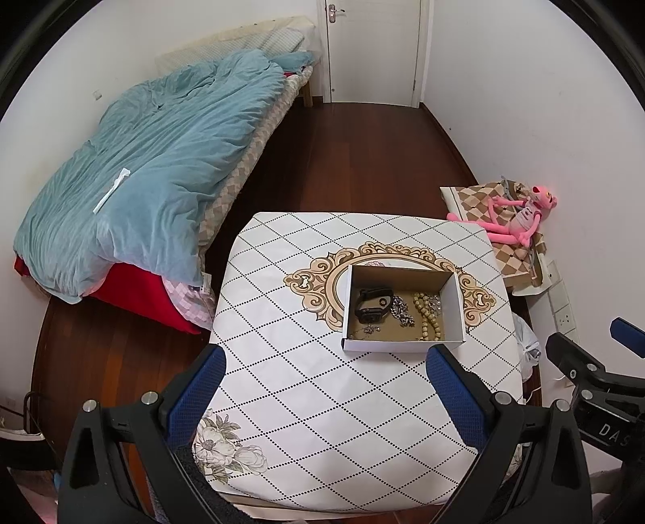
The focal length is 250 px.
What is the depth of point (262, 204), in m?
1.22
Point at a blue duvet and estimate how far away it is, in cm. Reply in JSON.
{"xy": [180, 129], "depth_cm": 63.6}
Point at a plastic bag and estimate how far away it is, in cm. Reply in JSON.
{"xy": [529, 348], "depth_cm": 57.9}
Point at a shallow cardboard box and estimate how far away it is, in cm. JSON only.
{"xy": [410, 282], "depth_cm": 40.3}
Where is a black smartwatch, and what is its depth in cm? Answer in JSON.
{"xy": [368, 315], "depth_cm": 38.7}
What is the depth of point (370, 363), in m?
0.37
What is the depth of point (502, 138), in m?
0.83
